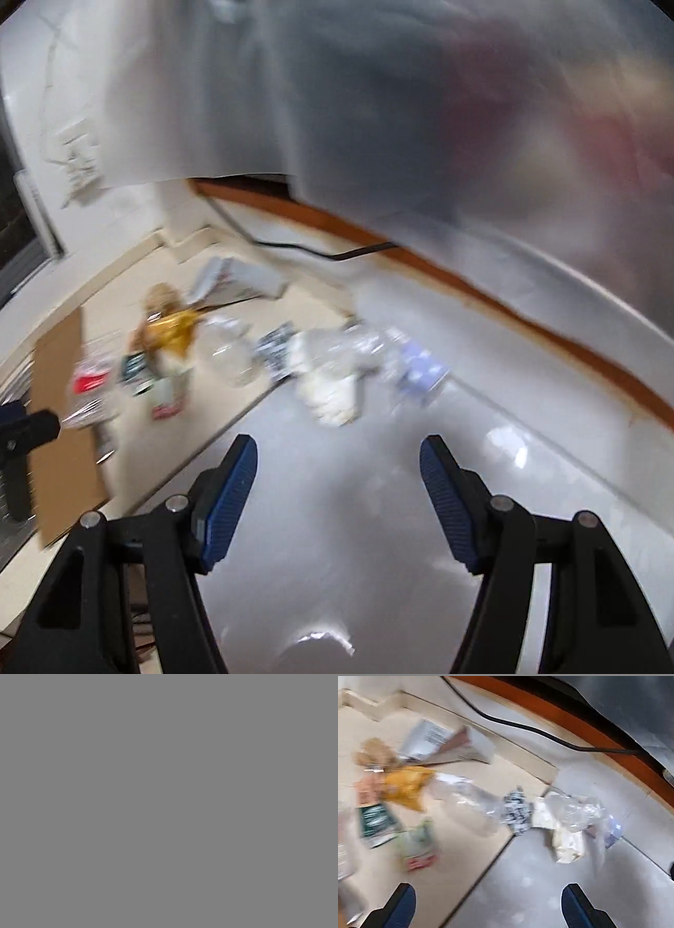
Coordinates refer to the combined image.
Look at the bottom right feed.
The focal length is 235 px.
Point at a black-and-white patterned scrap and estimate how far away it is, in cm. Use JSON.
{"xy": [517, 808], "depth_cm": 32.7}
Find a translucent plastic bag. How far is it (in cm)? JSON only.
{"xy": [577, 813], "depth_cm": 30.3}
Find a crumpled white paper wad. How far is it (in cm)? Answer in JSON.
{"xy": [567, 835], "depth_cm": 30.3}
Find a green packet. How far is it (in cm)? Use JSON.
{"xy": [375, 820], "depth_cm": 27.0}
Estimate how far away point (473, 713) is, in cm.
39.1
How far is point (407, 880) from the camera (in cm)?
27.3
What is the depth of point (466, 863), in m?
0.299
